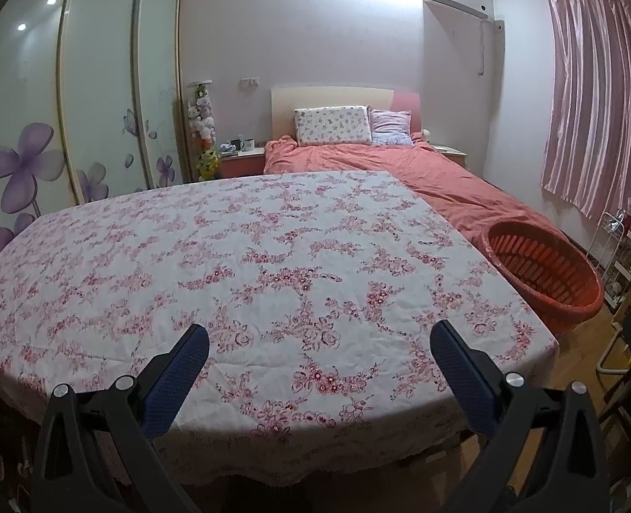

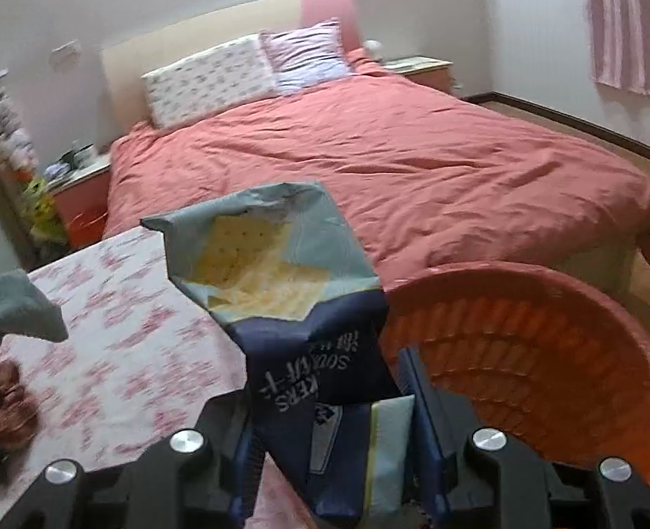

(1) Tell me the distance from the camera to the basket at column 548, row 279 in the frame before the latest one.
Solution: 42.4 cm
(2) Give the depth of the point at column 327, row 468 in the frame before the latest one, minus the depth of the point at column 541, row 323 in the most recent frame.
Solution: -15.8 cm
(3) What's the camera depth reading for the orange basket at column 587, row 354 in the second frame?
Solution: 31.2 cm
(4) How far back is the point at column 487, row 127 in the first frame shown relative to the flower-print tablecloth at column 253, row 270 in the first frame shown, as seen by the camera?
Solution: 223.0 cm
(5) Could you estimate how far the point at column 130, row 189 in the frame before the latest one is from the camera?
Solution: 138.7 cm
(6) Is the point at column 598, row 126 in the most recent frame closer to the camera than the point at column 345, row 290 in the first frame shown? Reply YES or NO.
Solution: NO
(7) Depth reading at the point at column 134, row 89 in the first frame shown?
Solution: 123.6 cm
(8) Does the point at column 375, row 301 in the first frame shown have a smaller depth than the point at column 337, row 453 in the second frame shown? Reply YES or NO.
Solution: NO
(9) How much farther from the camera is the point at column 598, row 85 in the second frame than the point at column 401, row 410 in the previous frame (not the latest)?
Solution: 188.8 cm
